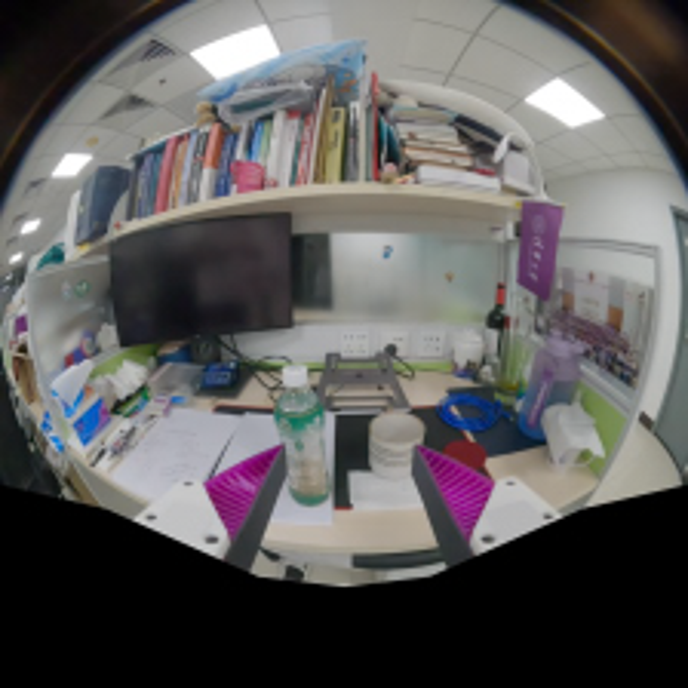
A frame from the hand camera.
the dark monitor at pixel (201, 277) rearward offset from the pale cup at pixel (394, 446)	26.8 centimeters
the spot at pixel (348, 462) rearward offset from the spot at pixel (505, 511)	36.8 centimeters
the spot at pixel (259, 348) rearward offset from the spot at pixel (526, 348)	24.0 centimeters
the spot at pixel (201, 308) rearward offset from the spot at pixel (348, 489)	28.5 centimeters
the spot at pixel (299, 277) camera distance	76.7 centimeters
